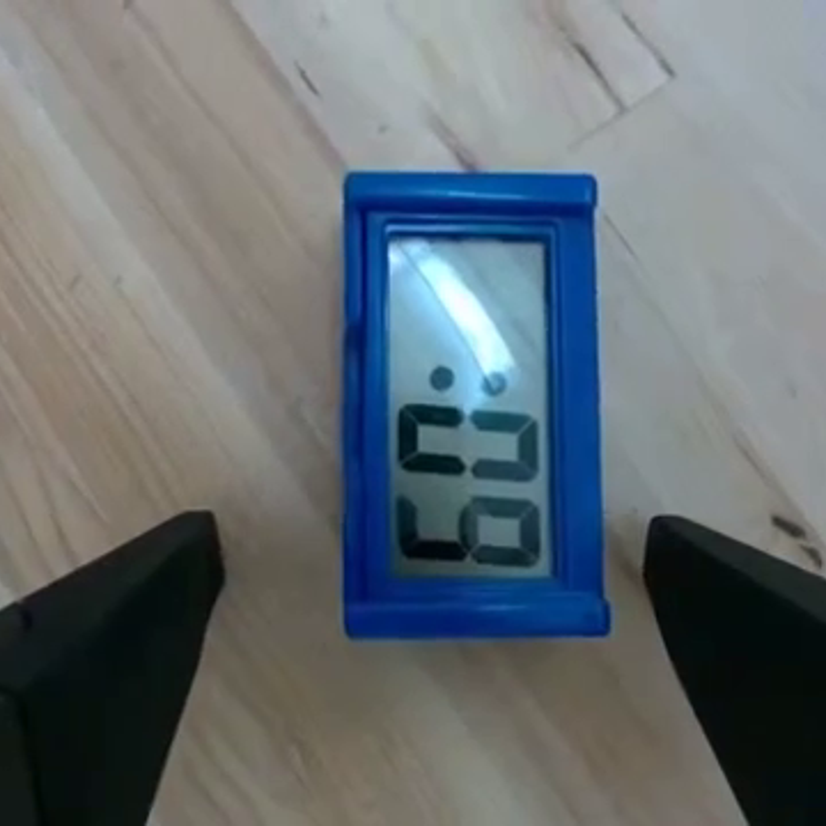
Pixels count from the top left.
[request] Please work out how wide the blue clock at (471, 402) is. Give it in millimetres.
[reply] about 31 millimetres
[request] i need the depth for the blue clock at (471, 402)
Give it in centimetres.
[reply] about 9.0 centimetres
